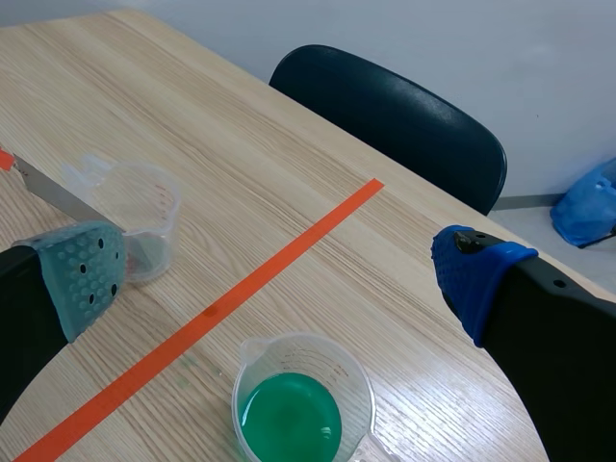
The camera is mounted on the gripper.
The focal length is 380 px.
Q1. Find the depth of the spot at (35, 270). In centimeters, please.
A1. Looks like 7.9 cm.

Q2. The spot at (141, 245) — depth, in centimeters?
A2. Depth: 32.0 cm.

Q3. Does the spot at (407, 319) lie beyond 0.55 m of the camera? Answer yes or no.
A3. No.

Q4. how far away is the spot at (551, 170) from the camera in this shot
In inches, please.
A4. Somewhere near 61.2 in.

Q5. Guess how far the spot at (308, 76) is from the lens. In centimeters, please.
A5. 64.7 cm from the camera.

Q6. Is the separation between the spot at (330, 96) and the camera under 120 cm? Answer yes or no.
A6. Yes.

